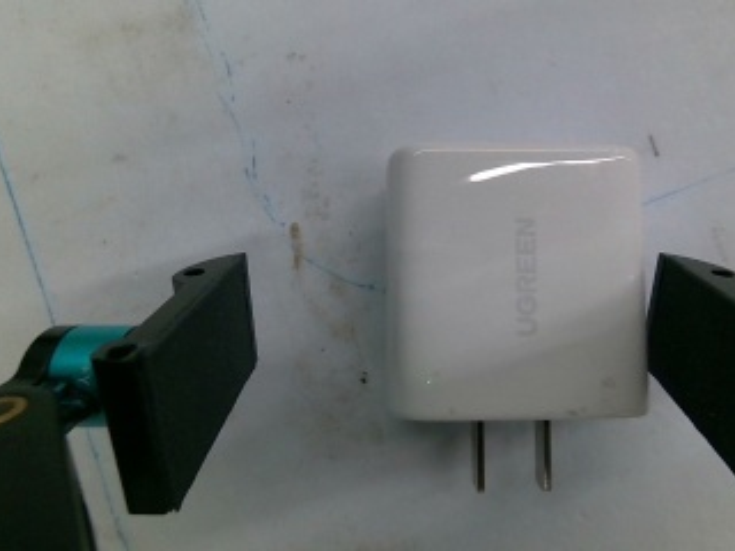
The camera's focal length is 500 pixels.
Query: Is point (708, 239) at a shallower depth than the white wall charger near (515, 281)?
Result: no
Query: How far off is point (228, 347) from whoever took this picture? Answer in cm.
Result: Point (228, 347) is at a depth of 8.9 centimetres.
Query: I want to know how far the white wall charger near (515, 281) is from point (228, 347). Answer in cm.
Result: Measured in 3D, the distance from the white wall charger near (515, 281) to point (228, 347) is 5.1 centimetres.
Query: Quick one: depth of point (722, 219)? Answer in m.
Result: The distance from the camera to point (722, 219) is 0.111 metres.
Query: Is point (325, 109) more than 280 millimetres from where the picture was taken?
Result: no
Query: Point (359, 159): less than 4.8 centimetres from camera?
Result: no
